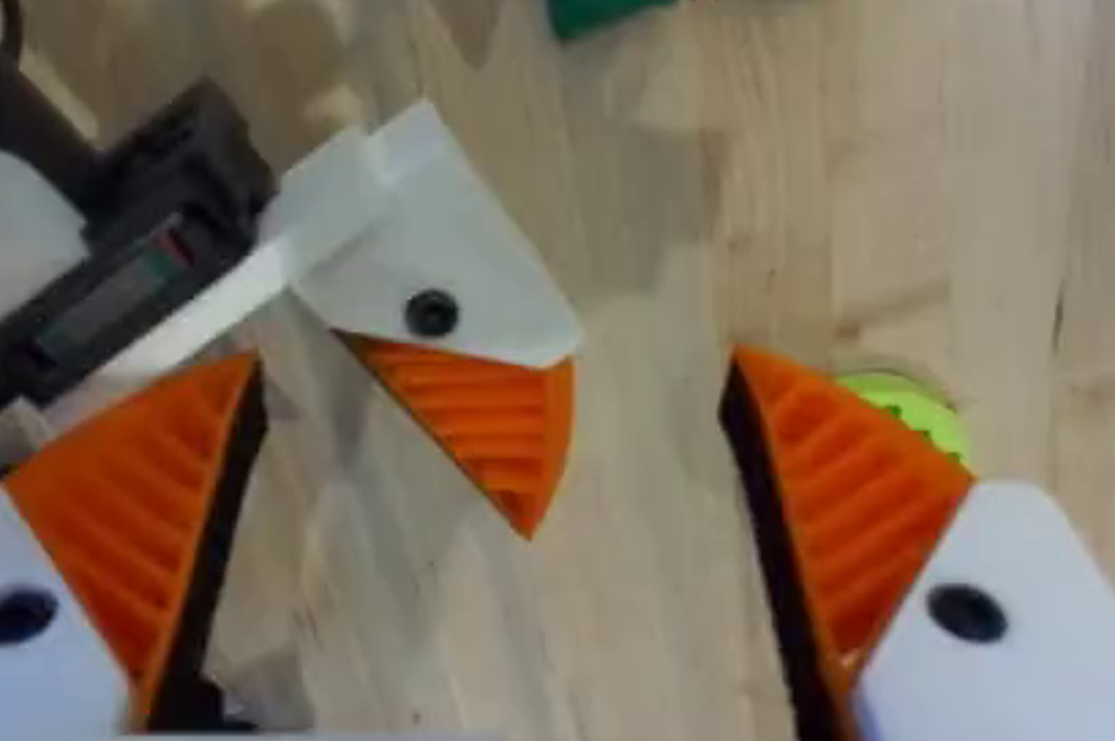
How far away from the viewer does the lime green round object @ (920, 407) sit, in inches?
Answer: approximately 15.9 inches
